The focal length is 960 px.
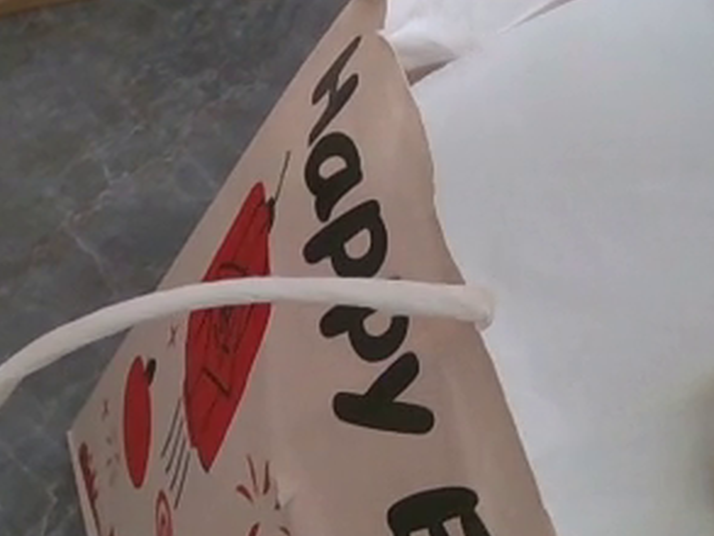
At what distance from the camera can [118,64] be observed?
17.67 inches

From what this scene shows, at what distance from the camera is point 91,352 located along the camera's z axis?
1.246 feet

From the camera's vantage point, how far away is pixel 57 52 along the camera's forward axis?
0.437m

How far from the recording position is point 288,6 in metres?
0.512

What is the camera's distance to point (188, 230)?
42.6cm

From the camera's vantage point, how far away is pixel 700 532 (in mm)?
190

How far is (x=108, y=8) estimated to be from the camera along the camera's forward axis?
461 millimetres

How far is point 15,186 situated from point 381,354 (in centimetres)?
28.7

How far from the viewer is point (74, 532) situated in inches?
13.65

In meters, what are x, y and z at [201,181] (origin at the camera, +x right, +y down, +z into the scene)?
(-0.072, -0.039, 0.440)

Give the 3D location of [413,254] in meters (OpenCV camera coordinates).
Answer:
(0.009, -0.002, 0.150)

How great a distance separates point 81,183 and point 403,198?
29.1 centimetres

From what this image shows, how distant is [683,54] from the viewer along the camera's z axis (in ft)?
0.694

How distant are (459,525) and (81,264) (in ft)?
0.944

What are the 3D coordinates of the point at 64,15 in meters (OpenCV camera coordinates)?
(-0.137, -0.118, 0.448)
